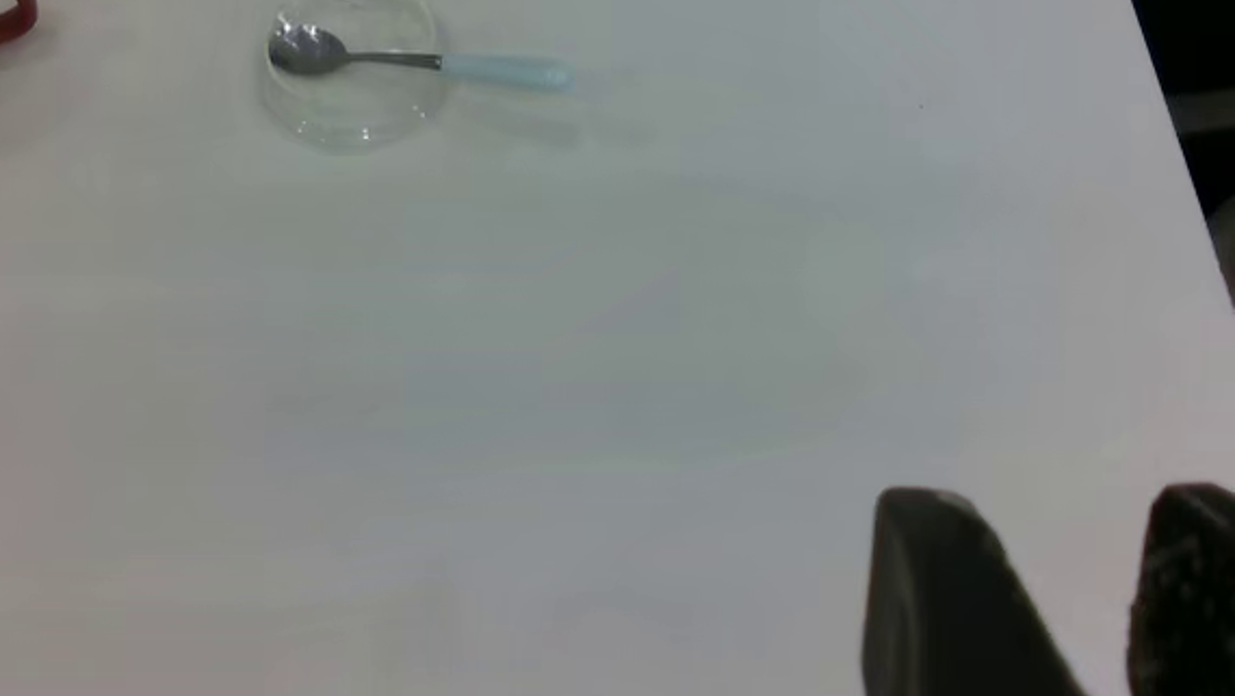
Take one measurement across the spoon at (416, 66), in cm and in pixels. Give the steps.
Real size ~ 13.2 cm
Opposite edges: (269, 44), (566, 89)
Size in pixels = sqrt((566 - 269)**2 + (89 - 44)**2) = 300 px
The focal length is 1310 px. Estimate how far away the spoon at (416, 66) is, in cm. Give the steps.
Distance = focal length * real size / size in pixels = 1310 * 13.2 / 300 = 57.6 cm
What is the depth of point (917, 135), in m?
0.56
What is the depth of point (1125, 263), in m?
0.52
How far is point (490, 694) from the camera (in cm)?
44.6
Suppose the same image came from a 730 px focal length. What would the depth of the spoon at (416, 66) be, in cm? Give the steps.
Distance = focal length * real size / size in pixels = 730 * 13.2 / 300 = 32.1 cm
